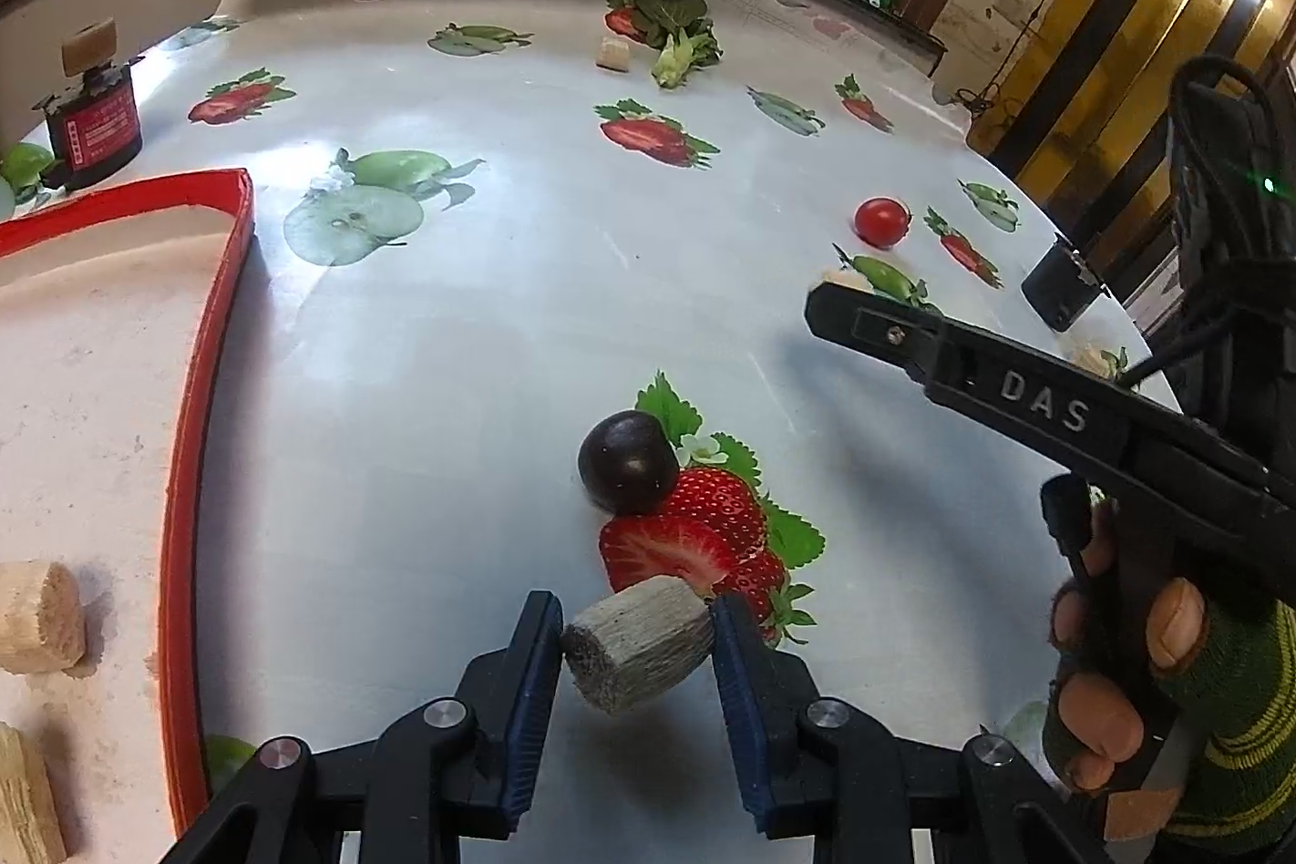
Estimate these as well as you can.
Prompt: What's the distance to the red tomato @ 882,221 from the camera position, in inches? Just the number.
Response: 11.5

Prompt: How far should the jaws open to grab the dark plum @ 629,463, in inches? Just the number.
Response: 1.0

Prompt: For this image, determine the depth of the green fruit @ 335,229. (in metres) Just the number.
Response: 0.189

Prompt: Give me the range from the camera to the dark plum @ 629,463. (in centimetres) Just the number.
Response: 14.8

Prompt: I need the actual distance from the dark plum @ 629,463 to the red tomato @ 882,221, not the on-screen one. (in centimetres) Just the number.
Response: 25.5

